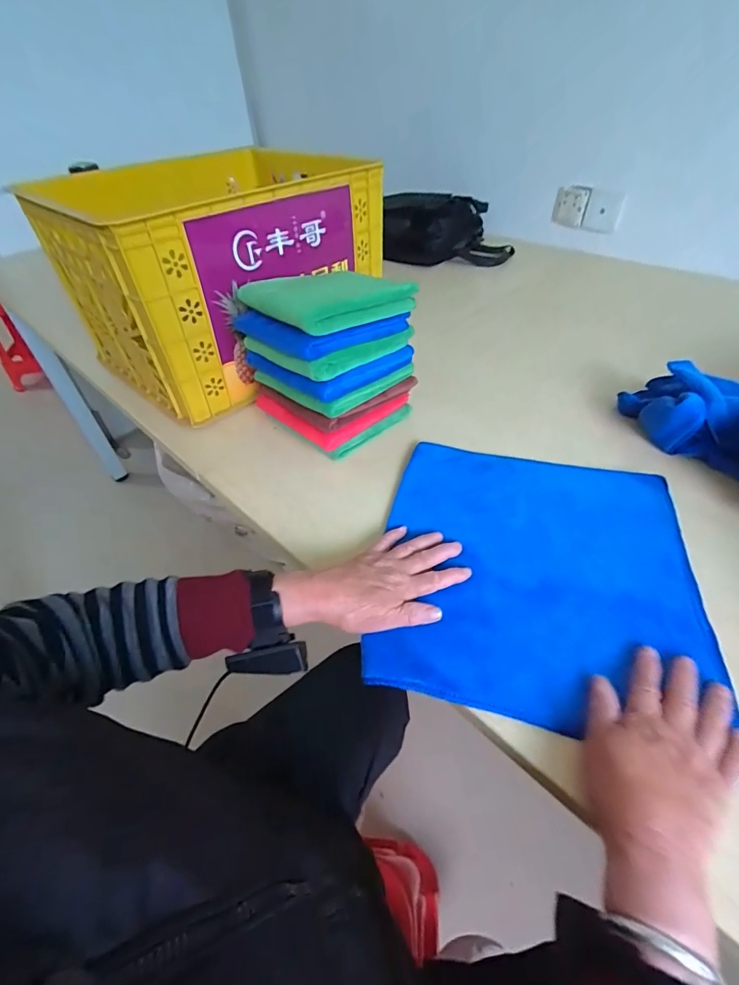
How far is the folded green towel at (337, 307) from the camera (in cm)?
53.6
